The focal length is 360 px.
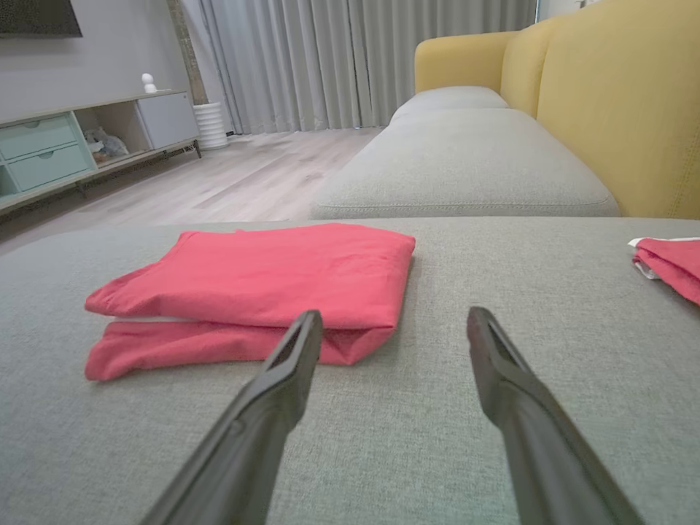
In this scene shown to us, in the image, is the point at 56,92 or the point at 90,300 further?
the point at 56,92

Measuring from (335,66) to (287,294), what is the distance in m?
3.71

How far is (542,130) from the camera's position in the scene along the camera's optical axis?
3.135 ft

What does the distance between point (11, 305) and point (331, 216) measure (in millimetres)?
425

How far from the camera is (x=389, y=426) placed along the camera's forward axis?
0.18 m

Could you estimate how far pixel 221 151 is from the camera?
3.22 meters

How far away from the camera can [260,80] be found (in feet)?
12.13

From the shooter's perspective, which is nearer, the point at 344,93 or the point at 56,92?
the point at 56,92

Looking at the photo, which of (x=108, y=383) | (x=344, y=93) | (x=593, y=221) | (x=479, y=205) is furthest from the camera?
(x=344, y=93)

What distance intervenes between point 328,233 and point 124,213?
1.99 metres

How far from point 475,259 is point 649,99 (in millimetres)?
483

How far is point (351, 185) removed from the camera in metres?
0.69

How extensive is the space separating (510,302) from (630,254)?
14.6cm

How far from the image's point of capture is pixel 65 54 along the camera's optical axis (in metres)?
2.37

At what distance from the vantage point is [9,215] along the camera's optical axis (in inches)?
83.18

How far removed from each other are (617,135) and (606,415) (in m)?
0.66

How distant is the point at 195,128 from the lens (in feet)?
9.69

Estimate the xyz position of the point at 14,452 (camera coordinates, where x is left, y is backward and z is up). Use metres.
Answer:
(0.194, -0.211, -0.110)

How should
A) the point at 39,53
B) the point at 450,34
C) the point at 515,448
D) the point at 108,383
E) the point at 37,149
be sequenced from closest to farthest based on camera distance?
the point at 515,448, the point at 108,383, the point at 37,149, the point at 39,53, the point at 450,34

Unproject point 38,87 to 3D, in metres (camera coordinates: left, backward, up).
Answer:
(1.759, -2.219, 0.990)

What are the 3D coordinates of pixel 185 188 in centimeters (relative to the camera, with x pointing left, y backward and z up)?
(94.7, -223.1, 42.5)

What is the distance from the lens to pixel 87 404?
23.1 centimetres
